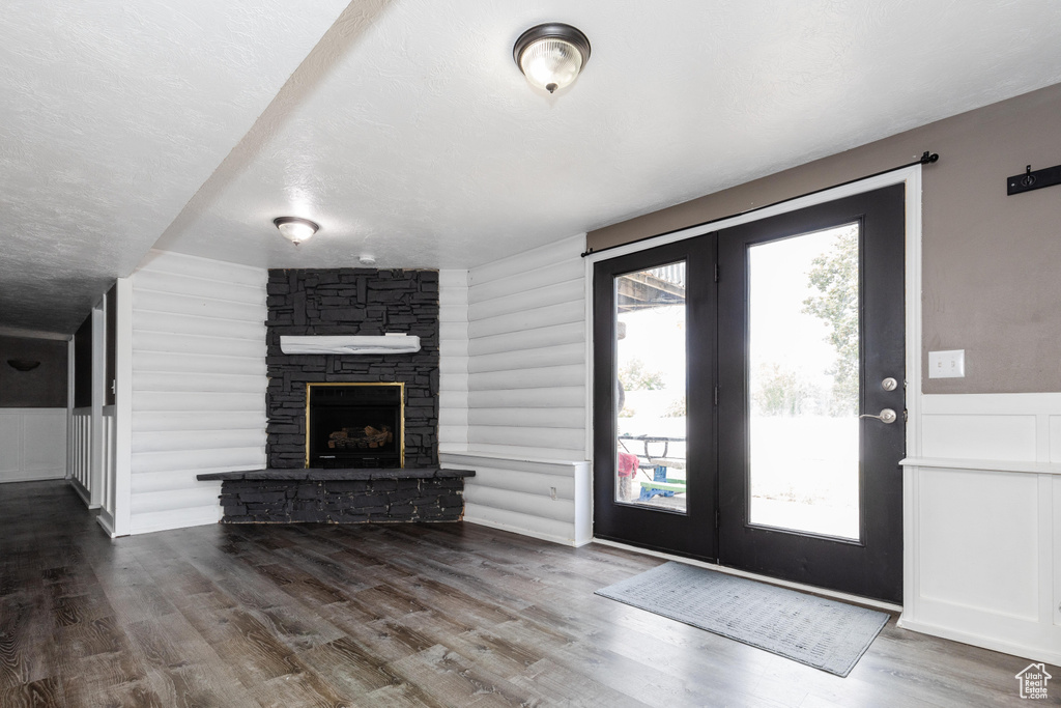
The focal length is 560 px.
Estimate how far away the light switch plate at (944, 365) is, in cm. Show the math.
Opposite edges: (928, 364), (964, 364)
True size ≈ 17.5 cm
Size in pixels = 964 - 928 = 36 px
Distance from the camera = focal length * true size / size in pixels = 560 * 17.5 / 36 = 272.2 cm
